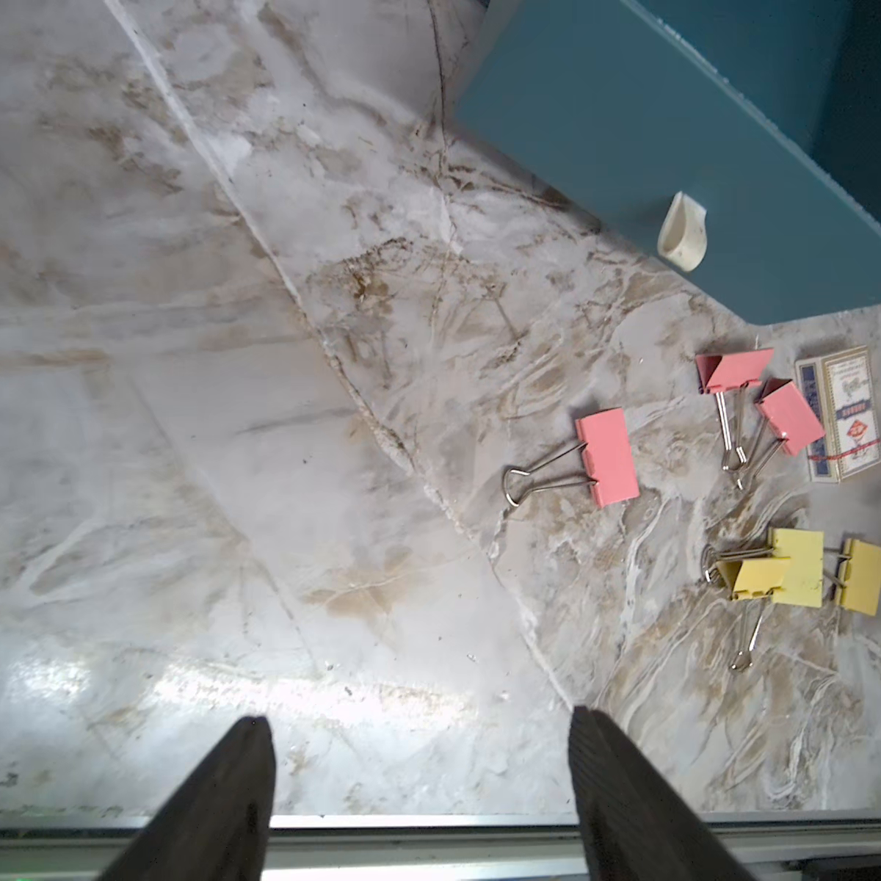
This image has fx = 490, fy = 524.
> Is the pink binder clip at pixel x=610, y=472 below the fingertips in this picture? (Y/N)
N
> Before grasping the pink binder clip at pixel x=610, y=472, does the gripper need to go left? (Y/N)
N
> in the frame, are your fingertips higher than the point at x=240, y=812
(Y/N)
Y
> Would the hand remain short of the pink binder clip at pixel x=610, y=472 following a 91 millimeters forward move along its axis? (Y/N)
Y
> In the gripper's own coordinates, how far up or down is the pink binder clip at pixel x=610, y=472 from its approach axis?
48 millimeters down
